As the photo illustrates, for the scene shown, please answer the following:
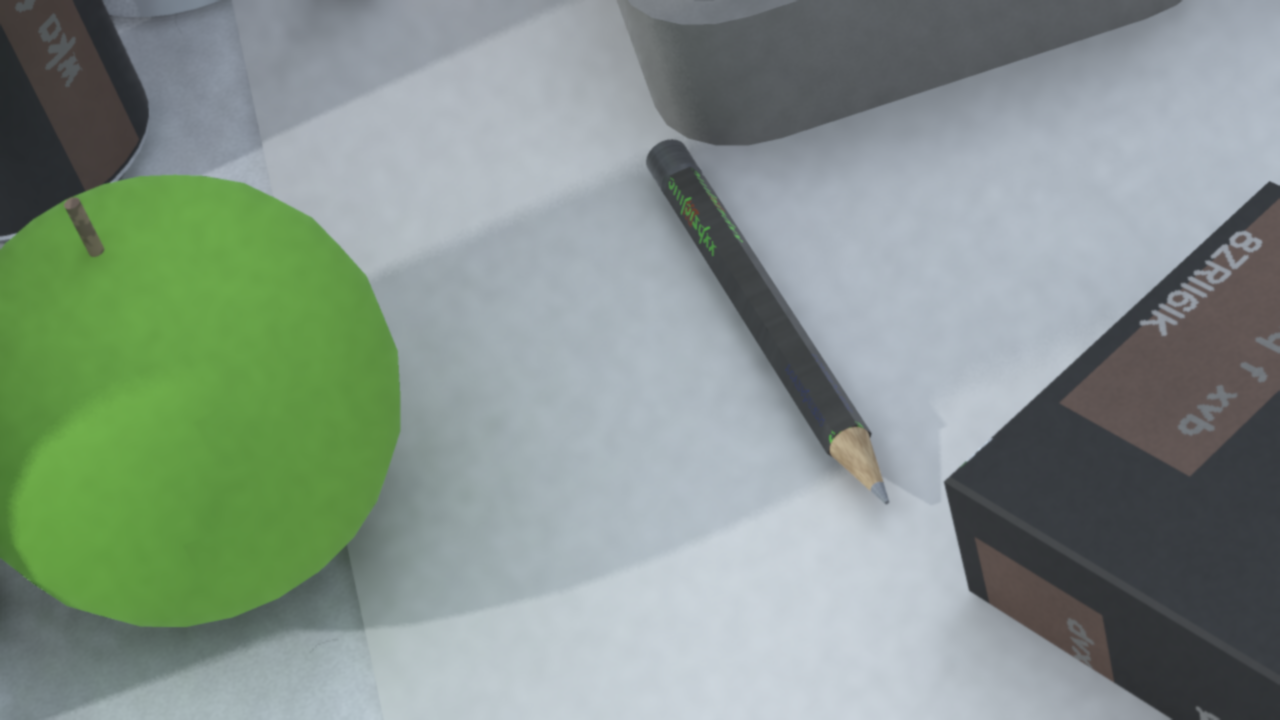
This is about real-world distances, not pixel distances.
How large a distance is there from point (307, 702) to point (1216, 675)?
0.146 meters

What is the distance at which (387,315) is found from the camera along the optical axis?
1.635 feet

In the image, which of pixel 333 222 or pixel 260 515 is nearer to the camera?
pixel 260 515

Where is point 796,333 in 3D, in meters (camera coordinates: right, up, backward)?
(0.026, 0.004, -0.461)

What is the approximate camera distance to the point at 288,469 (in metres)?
0.419

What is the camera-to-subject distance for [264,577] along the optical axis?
429 mm

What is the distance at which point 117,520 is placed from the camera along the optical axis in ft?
1.359

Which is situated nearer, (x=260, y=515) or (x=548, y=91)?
(x=260, y=515)

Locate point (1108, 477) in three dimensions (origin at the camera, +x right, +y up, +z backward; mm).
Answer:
(67, -17, -399)

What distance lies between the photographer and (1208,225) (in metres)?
0.467

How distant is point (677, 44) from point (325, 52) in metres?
0.093

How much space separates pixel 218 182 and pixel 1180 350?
15.2 centimetres

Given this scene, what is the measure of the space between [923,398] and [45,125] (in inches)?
7.01

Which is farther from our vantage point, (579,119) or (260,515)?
(579,119)

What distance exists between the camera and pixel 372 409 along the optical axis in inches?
16.98

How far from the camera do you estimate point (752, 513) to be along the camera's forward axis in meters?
0.446

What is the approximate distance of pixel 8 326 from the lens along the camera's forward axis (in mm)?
420
